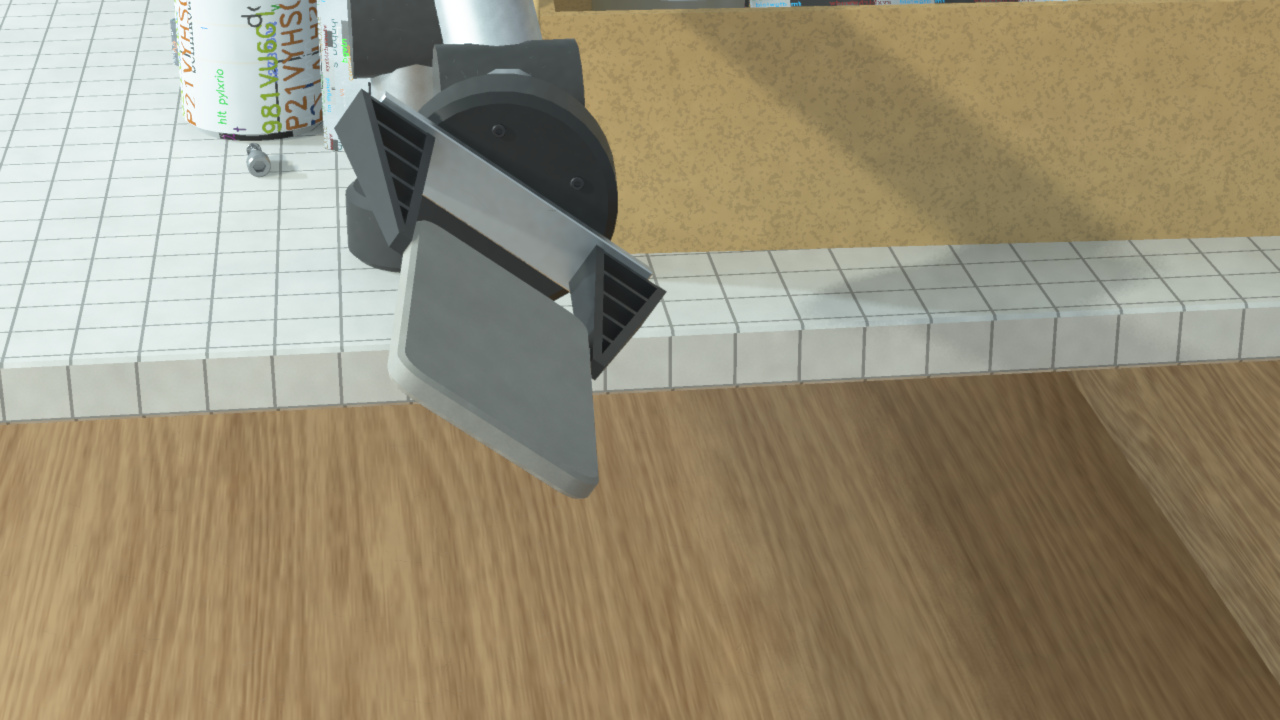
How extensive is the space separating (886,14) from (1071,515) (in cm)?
125.8

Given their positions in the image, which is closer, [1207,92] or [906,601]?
[1207,92]

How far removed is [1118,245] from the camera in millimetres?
1259

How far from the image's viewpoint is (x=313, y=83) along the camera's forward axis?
55.55 inches

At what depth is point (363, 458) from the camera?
2516mm

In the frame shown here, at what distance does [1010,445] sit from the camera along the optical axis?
2539 millimetres

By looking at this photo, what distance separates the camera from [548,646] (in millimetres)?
2175

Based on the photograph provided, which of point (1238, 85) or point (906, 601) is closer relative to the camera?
point (1238, 85)

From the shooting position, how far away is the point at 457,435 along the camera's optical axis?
2.56 metres

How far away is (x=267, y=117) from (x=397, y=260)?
21.8 cm

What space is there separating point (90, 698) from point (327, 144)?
2.797ft

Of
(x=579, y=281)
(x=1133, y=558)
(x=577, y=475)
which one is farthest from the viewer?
(x=1133, y=558)

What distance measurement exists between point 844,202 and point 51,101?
1.644ft

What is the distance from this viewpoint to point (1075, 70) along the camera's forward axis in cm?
122.9

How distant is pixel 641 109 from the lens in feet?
4.01

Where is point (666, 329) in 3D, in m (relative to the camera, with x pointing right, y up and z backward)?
(0.012, 0.014, -1.163)

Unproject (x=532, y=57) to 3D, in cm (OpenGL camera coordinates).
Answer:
(-4.4, 12.3, -104.5)
